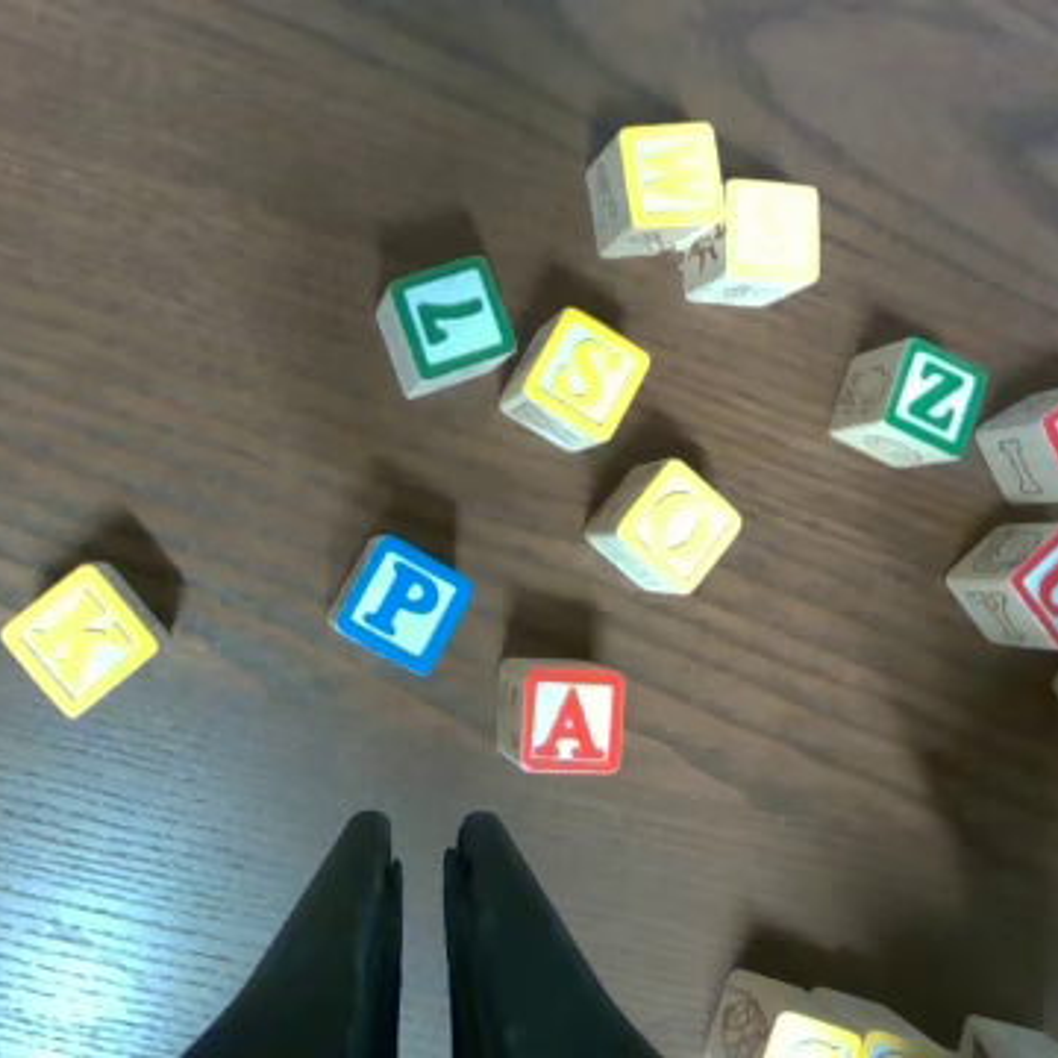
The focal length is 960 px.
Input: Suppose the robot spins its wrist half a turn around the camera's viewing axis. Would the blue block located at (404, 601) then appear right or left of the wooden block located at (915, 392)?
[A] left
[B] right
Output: [B]
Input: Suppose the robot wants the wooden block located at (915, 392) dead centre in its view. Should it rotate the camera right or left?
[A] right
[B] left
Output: [A]
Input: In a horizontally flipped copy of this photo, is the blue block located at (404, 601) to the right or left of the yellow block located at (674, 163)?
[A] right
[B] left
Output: [A]
